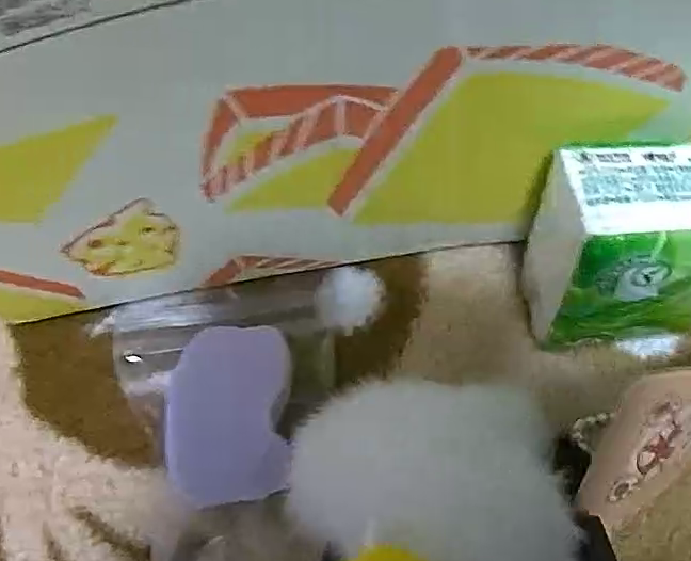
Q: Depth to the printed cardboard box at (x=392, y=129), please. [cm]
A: 11.9 cm
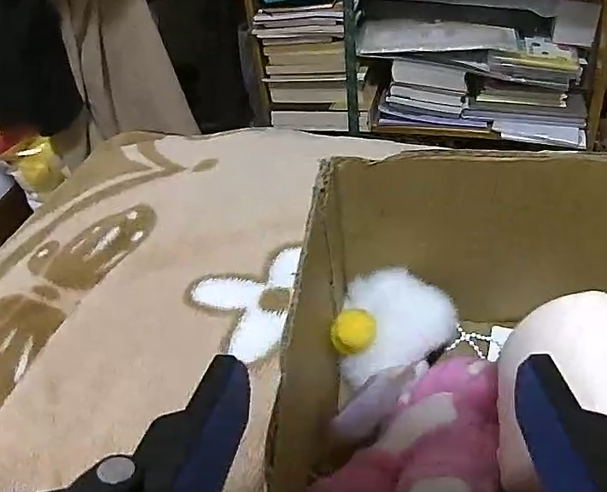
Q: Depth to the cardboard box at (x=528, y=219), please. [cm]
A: 21.5 cm
